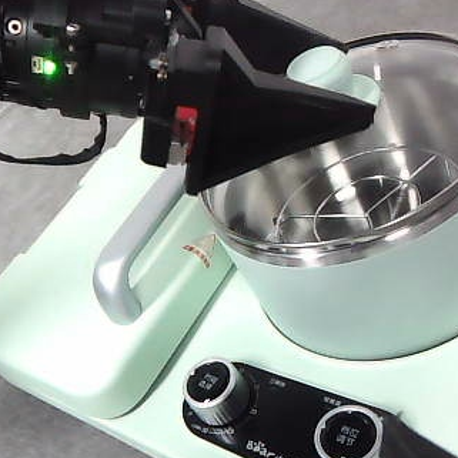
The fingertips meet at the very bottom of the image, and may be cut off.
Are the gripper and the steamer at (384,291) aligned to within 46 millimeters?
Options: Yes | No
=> No
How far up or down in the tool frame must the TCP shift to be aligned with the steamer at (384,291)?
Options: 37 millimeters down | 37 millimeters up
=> 37 millimeters down
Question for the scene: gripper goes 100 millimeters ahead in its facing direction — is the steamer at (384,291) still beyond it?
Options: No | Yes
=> Yes
